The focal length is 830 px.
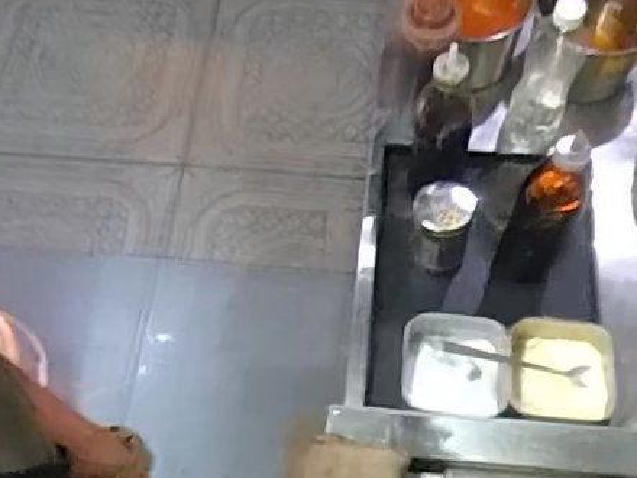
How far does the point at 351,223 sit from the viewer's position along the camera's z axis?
177.0cm

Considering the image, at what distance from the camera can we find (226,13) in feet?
6.763

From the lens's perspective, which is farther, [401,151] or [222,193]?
[222,193]

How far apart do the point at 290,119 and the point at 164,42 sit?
391mm

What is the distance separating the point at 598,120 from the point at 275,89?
1.090m

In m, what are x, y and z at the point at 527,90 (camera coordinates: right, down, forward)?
(0.242, -0.171, 0.951)

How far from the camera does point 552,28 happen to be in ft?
2.787

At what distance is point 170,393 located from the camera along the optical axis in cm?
165.4

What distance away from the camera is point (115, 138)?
1964 mm

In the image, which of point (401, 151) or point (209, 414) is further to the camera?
point (209, 414)

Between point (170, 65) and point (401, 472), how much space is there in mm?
1503

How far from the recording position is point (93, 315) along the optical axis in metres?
1.699

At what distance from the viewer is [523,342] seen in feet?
2.856

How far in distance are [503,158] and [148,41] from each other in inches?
52.80

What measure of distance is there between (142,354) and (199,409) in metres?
0.162

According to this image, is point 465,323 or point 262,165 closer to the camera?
point 465,323

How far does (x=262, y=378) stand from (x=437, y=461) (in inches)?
36.39

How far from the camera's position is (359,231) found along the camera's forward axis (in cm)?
175.1

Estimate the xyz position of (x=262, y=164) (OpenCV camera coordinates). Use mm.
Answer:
(-126, -169, 1901)

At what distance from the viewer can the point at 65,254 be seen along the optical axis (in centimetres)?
176.1

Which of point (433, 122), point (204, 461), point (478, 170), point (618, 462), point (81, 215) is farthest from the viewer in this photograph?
point (81, 215)

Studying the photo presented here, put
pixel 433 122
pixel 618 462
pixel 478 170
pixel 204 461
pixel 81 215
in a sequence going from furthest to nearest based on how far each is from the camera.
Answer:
pixel 81 215 > pixel 204 461 > pixel 478 170 > pixel 433 122 > pixel 618 462

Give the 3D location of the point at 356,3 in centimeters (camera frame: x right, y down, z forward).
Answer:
(9.4, -56.7, 201.1)
